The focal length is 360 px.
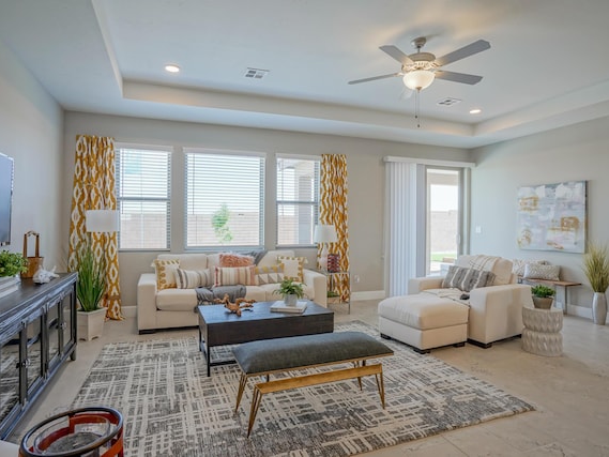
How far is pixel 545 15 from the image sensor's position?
2.99m

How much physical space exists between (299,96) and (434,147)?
3325 millimetres

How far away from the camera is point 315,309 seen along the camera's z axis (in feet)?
11.6

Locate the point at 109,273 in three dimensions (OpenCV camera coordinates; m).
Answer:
(-2.66, 0.61, 4.78)

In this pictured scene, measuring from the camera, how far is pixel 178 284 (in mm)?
4484

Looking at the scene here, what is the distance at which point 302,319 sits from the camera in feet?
11.0

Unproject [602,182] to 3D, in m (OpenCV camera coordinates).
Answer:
(4.13, -0.64, 5.16)

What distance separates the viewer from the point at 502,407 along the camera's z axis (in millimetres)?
2601

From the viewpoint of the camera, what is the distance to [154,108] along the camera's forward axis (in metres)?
4.61

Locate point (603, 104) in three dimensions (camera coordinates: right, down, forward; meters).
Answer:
(3.66, -1.53, 4.55)

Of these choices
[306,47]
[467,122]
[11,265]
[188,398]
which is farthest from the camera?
[467,122]

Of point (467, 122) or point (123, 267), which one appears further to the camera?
point (467, 122)

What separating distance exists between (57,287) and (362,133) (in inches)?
190

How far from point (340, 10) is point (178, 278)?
3452 millimetres

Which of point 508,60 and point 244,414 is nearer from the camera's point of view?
point 244,414

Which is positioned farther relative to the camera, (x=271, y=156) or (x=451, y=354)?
(x=271, y=156)

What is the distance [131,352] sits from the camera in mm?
3534

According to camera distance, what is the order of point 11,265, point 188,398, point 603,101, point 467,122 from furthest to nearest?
point 467,122
point 603,101
point 188,398
point 11,265

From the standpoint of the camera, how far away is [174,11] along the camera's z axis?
287 cm

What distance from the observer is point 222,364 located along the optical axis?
3.21m

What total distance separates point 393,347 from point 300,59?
3.20 metres

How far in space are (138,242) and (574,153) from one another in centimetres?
656

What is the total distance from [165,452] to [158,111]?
13.5 ft
